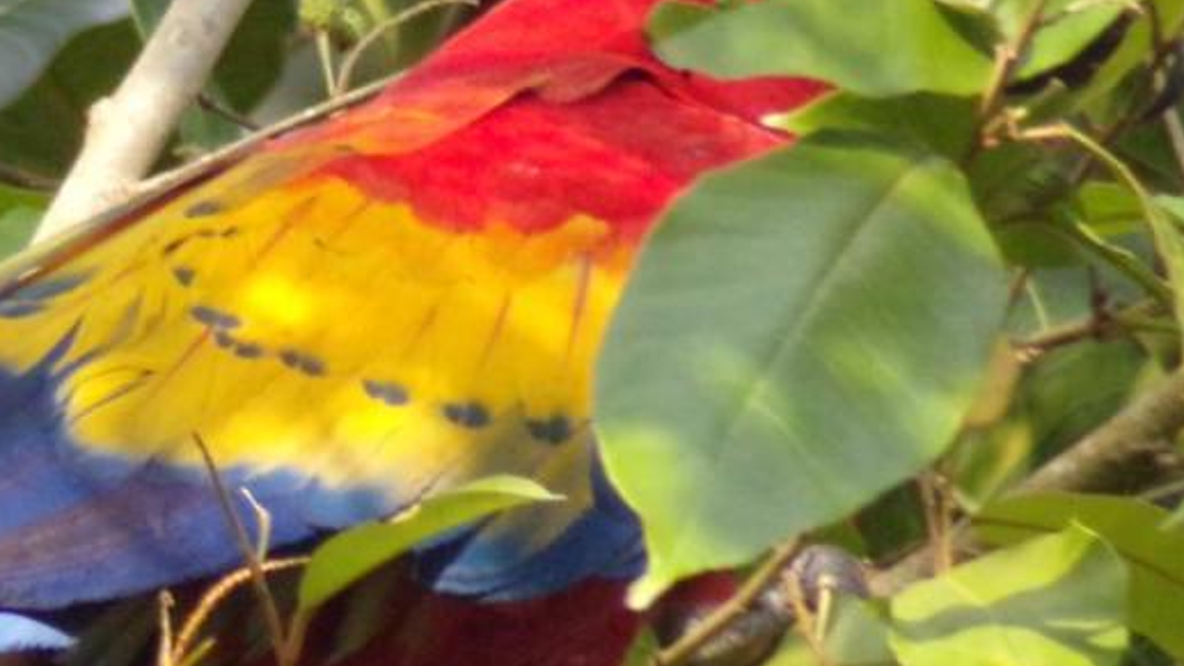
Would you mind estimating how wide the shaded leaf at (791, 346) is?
Approximately 4.2 inches
